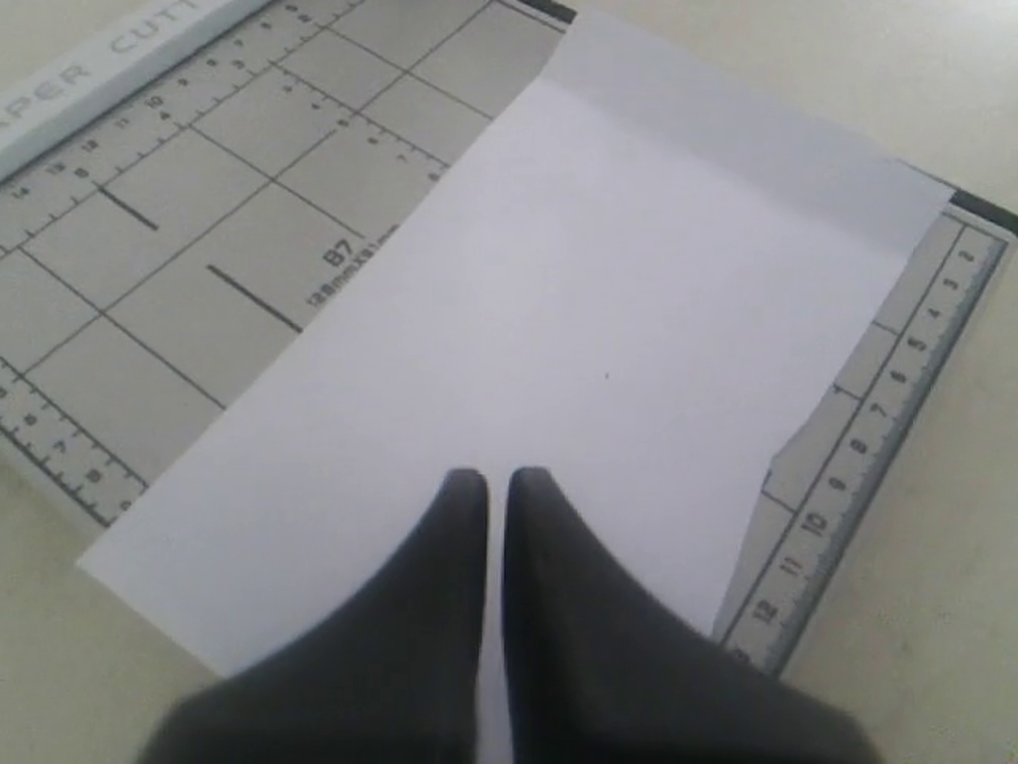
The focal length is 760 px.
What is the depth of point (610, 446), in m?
0.15
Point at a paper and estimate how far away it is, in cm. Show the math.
Position in the image: (633, 287)
Endpoints: (380, 253), (729, 574)
Size in pixels = sqrt((729 - 380)^2 + (574 - 253)^2) = 474 px
Real size ≈ 10.0 cm
Depth = focal length * real size / size in pixels = 760 * 10.0 / 474 = 16.0 cm
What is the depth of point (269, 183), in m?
0.19
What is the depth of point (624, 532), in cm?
14.2
